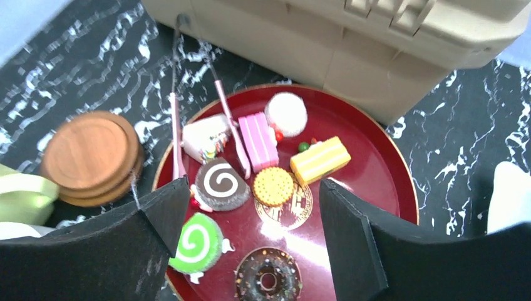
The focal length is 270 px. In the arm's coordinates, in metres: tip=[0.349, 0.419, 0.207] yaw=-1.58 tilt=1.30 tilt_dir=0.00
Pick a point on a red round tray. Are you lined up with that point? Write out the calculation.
Red round tray: pixel (375, 175)
Going straight down, the gripper lands at: (262, 233)
Offset right in the image ≈ 0.143 m
Offset up in the image ≈ 0.067 m
Image right, in the arm's axes = (cos(yaw), sin(yaw)) = (cos(-1.58), sin(-1.58)) = (-0.009, -1.000)
Image up, in the arm's axes = (-sin(yaw), cos(yaw)) = (1.000, -0.009)
Move = offset right · image right + offset up · image up = 0.143 · (-0.009, -1.000) + 0.067 · (1.000, -0.009) = (0.066, -0.144) m
New position = tip + move = (0.349, 0.419) + (0.066, -0.144) = (0.415, 0.275) m
Length of the move = √(0.066² + (-0.144)²) = 0.158 m
Lined up (within 0.02 m)? 0.158 ≥ 0.02, so no
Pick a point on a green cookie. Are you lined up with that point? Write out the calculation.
Green cookie: pixel (198, 255)
Going straight down, the gripper lands at: (262, 233)
Offset right in the image ≈ -0.065 m
Offset up in the image ≈ -0.026 m
Image right, in the arm's axes = (cos(yaw), sin(yaw)) = (cos(-1.58), sin(-1.58)) = (-0.009, -1.000)
Image up, in the arm's axes = (-sin(yaw), cos(yaw)) = (1.000, -0.009)
Move = offset right · image right + offset up · image up = -0.065 · (-0.009, -1.000) + (-0.026) · (1.000, -0.009) = (-0.025, 0.065) m
New position = tip + move = (0.349, 0.419) + (-0.025, 0.065) = (0.324, 0.484) m
Length of the move = √((-0.025)² + 0.065²) = 0.070 m
Lined up (within 0.02 m)? 0.070 ≥ 0.02, so no
